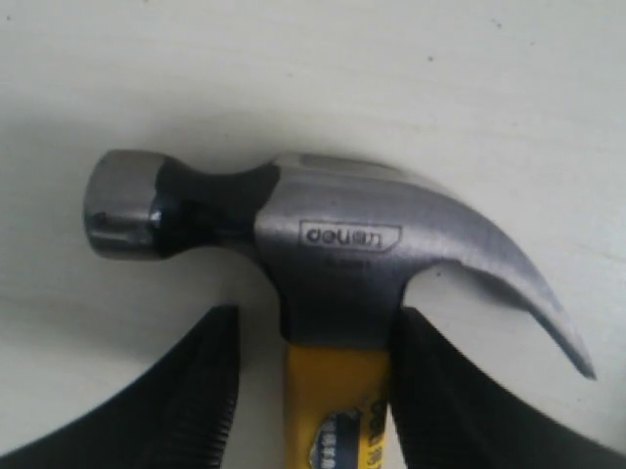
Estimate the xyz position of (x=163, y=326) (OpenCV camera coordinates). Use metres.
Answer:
(-0.038, 0.029, 0.124)

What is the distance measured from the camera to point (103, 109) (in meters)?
0.11

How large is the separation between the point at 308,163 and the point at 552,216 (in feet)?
0.20

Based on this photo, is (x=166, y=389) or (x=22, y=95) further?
(x=22, y=95)

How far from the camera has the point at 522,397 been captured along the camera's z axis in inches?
5.09

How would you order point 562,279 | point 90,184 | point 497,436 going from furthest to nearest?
point 562,279, point 90,184, point 497,436

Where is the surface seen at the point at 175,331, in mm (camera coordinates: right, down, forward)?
(-35, 31, 124)

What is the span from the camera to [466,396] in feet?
0.26

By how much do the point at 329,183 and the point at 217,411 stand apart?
0.05 m

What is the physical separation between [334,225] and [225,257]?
0.04 metres

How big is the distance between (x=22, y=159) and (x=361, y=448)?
0.10 m

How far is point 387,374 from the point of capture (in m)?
0.10

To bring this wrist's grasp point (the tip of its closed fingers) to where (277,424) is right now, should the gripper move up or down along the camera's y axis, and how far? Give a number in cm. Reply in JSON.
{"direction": "down", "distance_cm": 2.6}

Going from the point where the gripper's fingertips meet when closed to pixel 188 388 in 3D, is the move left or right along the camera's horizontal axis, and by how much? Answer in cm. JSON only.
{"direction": "left", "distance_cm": 2.2}

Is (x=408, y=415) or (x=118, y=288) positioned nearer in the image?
(x=408, y=415)

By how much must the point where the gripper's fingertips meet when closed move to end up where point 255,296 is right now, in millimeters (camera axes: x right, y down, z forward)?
(-16, -11, 2)

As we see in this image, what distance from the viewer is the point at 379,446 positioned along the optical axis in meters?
0.11

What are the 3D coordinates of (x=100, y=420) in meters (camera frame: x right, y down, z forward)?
(-0.030, 0.030, 0.069)

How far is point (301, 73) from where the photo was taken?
108mm

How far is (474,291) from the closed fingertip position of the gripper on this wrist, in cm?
4.1

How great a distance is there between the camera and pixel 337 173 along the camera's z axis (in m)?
0.09

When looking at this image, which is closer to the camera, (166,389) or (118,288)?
(166,389)

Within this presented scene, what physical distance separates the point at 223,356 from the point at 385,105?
0.07 meters

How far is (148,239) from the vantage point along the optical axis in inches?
3.62

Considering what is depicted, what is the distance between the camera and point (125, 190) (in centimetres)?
9.1

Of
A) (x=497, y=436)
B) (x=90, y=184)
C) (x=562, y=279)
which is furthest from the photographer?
(x=562, y=279)

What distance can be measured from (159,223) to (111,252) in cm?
1.2
